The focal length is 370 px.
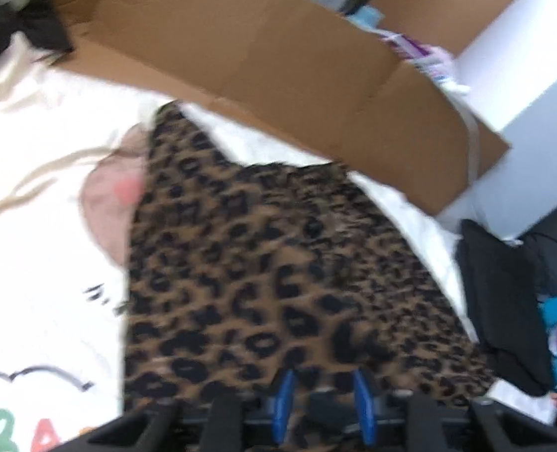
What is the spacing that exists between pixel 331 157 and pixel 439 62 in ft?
0.832

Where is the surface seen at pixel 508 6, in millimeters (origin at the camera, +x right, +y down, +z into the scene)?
(490, -539, 612)

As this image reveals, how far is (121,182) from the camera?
35.3 centimetres

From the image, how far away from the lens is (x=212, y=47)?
0.543m

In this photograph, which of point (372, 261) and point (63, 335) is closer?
point (63, 335)

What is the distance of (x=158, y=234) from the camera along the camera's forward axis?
1.034 feet

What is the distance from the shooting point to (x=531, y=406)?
0.439 meters

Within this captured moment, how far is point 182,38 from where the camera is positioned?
53.8 centimetres

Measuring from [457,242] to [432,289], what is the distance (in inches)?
7.17

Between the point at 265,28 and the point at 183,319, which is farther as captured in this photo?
the point at 265,28

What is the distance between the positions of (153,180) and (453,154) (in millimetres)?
467

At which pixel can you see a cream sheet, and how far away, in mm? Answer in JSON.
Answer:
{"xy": [18, 258], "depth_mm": 255}

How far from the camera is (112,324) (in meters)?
0.264

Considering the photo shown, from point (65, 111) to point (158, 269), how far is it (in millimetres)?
253

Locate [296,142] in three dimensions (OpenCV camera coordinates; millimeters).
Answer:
(29, -143, 616)

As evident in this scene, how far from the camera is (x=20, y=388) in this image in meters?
0.195

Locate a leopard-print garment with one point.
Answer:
(277,263)

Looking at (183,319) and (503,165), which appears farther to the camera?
(503,165)

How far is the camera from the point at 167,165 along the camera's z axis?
13.79 inches

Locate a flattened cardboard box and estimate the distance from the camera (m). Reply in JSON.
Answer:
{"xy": [277, 64], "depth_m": 0.544}
